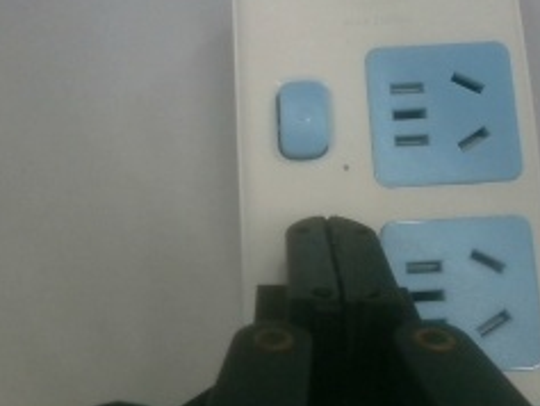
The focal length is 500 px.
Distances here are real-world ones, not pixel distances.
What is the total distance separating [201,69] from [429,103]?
0.232 ft

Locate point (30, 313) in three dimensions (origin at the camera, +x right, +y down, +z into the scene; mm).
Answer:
(-68, 32, 142)

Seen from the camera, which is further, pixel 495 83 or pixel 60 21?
pixel 60 21

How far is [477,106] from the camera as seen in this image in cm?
11.6

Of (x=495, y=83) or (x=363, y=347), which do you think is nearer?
(x=363, y=347)

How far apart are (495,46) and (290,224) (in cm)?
6.5

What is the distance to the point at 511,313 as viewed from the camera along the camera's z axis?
0.351 feet

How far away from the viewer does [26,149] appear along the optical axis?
151mm

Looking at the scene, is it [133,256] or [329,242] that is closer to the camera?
[329,242]

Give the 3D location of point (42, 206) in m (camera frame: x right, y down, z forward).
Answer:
(-0.067, 0.001, 0.147)

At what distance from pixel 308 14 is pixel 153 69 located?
55 millimetres

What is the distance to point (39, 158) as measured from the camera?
0.150m

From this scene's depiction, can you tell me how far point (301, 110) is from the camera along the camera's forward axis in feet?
0.384

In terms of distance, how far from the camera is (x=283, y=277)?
0.095 metres

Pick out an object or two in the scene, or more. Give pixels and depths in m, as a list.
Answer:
- blue sockets (443,112): 0.116 m

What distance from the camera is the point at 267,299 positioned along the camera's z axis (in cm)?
8.5

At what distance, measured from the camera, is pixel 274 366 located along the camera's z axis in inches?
2.53
